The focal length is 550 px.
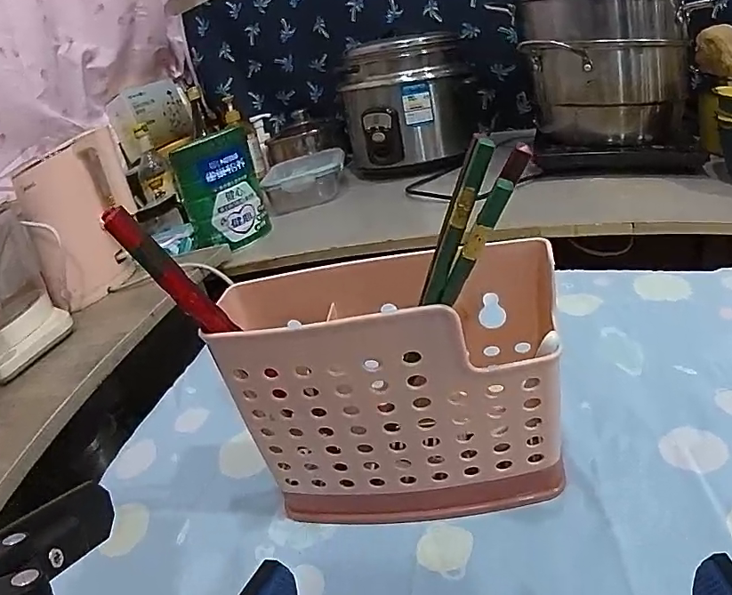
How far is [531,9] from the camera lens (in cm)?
76.4

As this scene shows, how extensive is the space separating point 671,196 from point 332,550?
2.118ft

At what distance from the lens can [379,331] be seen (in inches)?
10.15

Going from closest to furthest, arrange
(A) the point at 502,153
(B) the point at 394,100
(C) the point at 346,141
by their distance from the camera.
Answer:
(B) the point at 394,100
(A) the point at 502,153
(C) the point at 346,141

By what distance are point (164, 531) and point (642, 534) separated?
32.6 centimetres

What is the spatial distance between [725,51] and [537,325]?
79.6cm

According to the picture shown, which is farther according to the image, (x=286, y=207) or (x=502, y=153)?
(x=502, y=153)

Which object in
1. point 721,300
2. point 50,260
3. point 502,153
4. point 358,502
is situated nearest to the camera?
point 358,502

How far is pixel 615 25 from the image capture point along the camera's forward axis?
688 mm

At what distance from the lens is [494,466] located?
0.298 metres

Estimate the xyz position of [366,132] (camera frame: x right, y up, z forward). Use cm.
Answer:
(-1.1, 29.9, 97.6)

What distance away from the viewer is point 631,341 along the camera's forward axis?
16.91 inches

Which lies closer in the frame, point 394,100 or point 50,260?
point 50,260

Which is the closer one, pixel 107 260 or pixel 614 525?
pixel 614 525

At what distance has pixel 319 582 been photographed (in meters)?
0.291

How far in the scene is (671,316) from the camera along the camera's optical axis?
450 mm

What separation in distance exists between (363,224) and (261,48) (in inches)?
28.99

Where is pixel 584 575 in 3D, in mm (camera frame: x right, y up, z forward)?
(113, -146, 247)

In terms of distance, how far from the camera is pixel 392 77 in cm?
92.1

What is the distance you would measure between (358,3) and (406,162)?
1.549 ft

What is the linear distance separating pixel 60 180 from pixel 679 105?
3.101ft

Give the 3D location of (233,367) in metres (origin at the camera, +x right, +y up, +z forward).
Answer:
(-0.072, -0.035, 0.291)

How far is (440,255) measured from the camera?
0.786 ft
